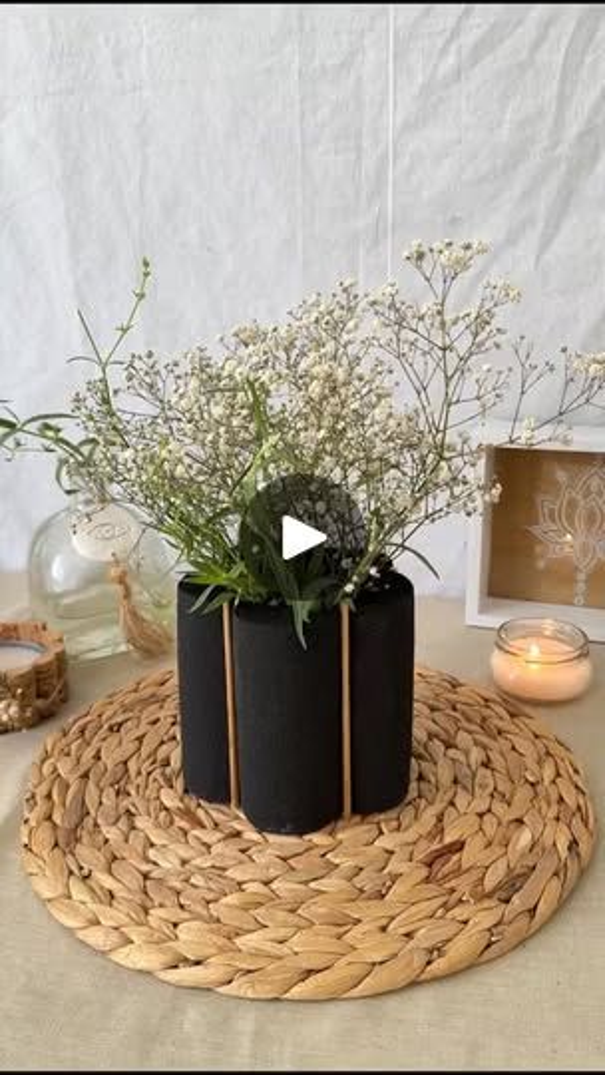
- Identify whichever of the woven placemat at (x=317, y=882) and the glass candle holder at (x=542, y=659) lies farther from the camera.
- The glass candle holder, it's more distant.
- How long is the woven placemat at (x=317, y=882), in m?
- 0.329 m end to end.
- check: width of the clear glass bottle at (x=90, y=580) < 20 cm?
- Yes
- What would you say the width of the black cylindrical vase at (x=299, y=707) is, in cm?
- About 13.8 cm across.
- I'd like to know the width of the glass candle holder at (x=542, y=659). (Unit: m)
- Something like 0.070 m.
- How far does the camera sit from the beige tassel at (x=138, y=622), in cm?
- About 124.1 cm.
